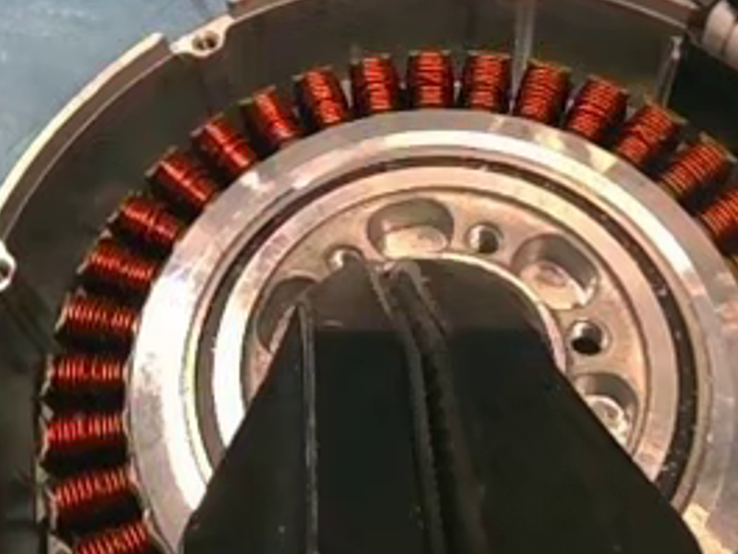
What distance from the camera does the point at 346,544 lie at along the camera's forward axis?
63 mm

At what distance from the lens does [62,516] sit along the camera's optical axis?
0.351 ft

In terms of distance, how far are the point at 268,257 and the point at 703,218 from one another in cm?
4.5

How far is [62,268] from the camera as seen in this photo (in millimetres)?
117

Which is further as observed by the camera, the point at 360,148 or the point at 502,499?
the point at 360,148

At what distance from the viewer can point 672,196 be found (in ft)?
0.390

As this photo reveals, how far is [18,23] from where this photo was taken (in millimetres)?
162

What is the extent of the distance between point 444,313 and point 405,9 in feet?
0.156

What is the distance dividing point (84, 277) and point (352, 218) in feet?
0.095

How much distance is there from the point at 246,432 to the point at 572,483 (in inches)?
0.91

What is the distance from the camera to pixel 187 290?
0.370 feet

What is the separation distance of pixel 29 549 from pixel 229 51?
0.056 metres

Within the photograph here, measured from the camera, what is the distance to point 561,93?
0.125 metres

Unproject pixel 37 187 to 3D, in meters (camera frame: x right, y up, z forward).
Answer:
(-0.036, 0.010, 0.116)

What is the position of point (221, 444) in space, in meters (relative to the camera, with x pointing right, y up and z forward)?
(-0.014, -0.016, 0.108)

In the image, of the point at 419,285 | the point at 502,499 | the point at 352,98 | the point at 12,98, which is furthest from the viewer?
the point at 12,98

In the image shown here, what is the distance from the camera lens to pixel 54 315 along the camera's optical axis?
0.116 metres

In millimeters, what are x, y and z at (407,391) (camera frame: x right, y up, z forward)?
(2, -7, 75)

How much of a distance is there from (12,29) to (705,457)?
0.375ft

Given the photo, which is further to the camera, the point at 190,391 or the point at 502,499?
the point at 190,391

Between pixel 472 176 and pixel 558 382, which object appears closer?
pixel 558 382

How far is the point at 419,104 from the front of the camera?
12.2cm

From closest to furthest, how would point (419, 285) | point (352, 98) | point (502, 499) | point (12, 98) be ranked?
point (502, 499)
point (419, 285)
point (352, 98)
point (12, 98)
